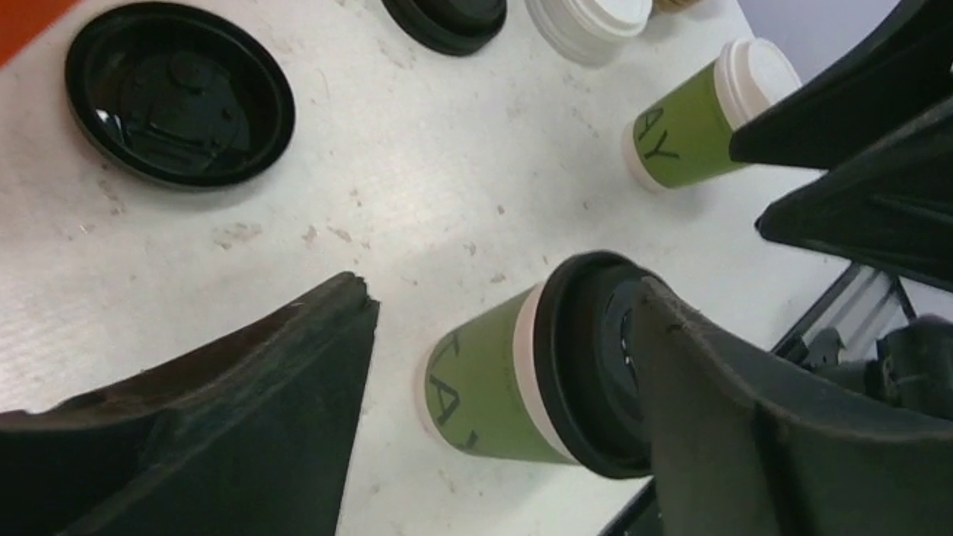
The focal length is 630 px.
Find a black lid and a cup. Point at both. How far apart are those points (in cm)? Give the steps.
Black lid: at (181, 102), depth ≈ 27.9 cm
Cup: at (674, 142), depth ≈ 44.8 cm
Difference in the image plane ≈ 26.1 cm
Depth difference = 44.8 - 27.9 = 16.9 cm
Straight-line distance = √(difference in the image plane² + depth difference²) = √(26.1² + 16.9²) = 31.1 cm
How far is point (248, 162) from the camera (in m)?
0.278
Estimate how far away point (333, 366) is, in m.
0.114
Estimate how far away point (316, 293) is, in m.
0.127
